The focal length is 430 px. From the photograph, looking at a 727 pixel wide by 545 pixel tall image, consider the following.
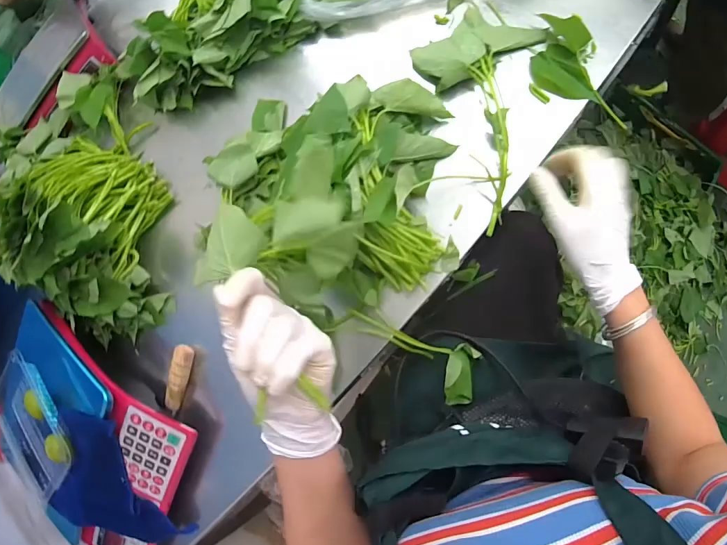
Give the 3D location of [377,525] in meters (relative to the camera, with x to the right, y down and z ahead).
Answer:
(0.006, 0.175, 0.257)

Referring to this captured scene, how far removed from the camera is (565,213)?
323 mm

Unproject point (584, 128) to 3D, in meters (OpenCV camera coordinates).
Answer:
(0.566, -0.362, 0.946)

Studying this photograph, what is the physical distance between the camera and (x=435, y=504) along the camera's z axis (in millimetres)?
278

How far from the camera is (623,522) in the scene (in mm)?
179

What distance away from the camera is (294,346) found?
0.268 m

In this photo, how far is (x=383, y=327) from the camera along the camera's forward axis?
0.438 metres

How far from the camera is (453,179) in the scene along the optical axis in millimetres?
440

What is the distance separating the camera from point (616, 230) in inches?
12.39

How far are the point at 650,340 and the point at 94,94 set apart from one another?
0.779m

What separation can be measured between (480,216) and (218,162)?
299mm

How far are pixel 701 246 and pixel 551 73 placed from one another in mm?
761

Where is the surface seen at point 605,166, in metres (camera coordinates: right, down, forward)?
(0.213, -0.090, 0.324)

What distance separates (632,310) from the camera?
309 mm

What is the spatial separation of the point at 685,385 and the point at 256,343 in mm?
354

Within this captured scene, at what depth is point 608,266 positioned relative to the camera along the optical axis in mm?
313

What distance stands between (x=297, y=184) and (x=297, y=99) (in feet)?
0.704
